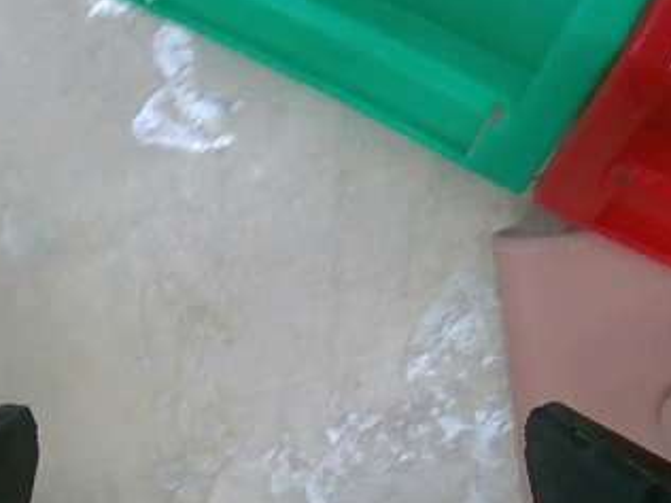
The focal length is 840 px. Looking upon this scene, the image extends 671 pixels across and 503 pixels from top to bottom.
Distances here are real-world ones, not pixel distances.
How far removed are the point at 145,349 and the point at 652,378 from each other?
0.161m

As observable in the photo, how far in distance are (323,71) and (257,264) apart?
0.253ft

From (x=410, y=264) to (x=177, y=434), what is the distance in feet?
0.350

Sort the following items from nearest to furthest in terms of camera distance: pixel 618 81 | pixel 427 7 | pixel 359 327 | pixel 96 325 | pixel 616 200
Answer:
1. pixel 618 81
2. pixel 616 200
3. pixel 427 7
4. pixel 359 327
5. pixel 96 325

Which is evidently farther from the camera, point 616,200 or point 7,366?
point 7,366

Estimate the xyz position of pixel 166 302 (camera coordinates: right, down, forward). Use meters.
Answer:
(-0.057, 0.017, 0.276)

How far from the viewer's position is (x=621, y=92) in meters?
0.154

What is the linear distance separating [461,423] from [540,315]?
2.07 inches

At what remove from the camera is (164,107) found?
0.257m

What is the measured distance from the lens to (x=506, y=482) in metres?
0.259

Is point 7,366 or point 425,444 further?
point 7,366

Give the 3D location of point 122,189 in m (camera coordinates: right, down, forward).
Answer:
(-0.069, -0.020, 0.269)

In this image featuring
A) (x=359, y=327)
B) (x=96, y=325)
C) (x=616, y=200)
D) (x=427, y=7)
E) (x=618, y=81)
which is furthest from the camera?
(x=96, y=325)

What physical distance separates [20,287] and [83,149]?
5.9cm

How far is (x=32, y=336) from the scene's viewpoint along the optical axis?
295mm

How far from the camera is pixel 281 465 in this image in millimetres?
281

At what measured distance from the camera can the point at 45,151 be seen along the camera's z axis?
0.273m

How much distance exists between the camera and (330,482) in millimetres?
277

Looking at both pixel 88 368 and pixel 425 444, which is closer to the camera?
pixel 425 444

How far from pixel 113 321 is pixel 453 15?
14.8cm

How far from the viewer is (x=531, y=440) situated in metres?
0.149

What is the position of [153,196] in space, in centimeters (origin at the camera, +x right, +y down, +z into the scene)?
(-5.8, -1.7, 26.6)

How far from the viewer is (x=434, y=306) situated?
0.822 feet
